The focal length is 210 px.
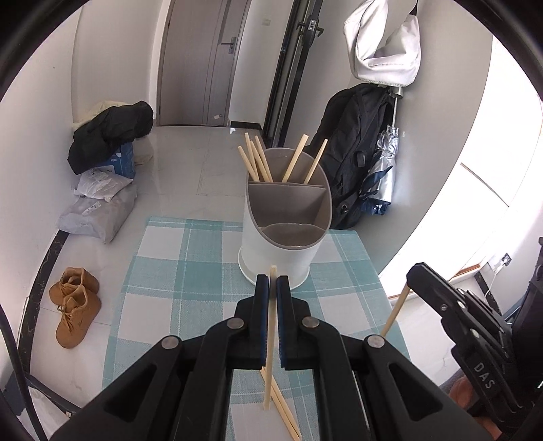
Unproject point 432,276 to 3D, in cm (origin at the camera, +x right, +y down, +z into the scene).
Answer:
(11.2, 3.2, 11.1)

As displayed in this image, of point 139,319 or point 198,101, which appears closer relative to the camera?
point 139,319

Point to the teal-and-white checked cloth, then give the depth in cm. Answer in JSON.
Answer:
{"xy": [163, 271], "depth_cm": 28.9}

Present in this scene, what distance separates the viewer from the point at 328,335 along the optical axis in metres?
0.070

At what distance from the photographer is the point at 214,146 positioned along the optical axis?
66.86 inches

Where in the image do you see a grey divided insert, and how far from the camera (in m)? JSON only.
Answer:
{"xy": [282, 241], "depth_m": 0.249}

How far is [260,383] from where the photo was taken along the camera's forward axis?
203 mm

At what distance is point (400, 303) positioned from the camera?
0.132 meters

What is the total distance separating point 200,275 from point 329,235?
26.9 cm

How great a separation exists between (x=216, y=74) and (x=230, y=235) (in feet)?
7.266

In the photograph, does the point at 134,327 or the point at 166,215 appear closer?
the point at 134,327

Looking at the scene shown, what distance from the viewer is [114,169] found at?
900mm

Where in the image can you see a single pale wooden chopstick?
(270, 339)

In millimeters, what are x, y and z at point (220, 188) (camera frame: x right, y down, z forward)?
(-308, -265, 1237)

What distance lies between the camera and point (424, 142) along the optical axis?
0.347 m

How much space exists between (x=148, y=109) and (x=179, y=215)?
69.6 centimetres

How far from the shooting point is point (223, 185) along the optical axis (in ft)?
4.150

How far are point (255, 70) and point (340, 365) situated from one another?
8.073 feet

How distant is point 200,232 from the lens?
36.9cm

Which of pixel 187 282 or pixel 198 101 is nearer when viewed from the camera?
pixel 187 282
